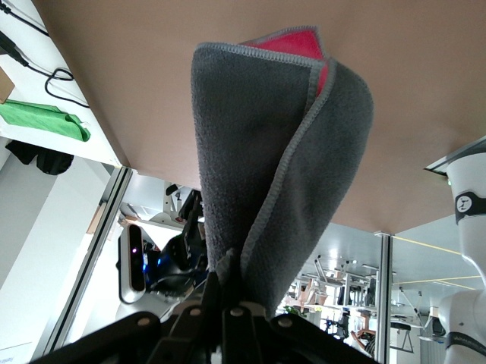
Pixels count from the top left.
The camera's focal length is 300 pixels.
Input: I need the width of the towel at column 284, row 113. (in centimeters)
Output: I'd put it at 9.8 cm.
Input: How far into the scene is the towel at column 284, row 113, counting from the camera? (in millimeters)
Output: Depth: 184 mm.
